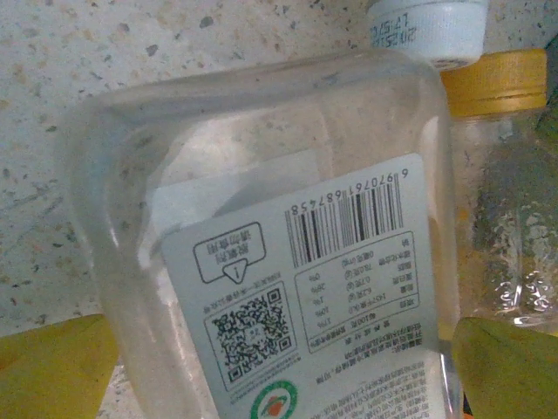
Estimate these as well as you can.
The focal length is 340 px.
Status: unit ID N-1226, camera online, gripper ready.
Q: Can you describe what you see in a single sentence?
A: A clear plastic container with a white printed label lies on a speckled surface between yellow gripper fingers, with a yellow-capped clear bottle and a white cap beside it.
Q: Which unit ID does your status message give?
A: The unit ID is N-1226.
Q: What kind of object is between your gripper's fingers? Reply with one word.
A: Container
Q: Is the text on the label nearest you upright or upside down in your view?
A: Upside down
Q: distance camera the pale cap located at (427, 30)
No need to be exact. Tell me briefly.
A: That's 3 inches.
